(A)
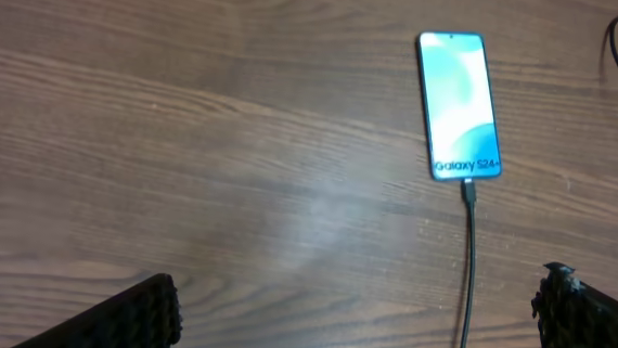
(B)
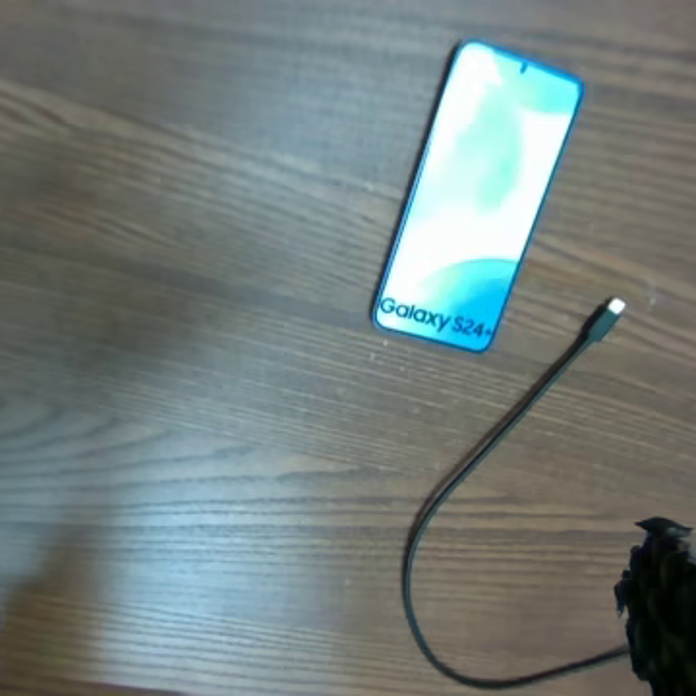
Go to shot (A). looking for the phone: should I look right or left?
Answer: right
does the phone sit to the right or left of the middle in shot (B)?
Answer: right
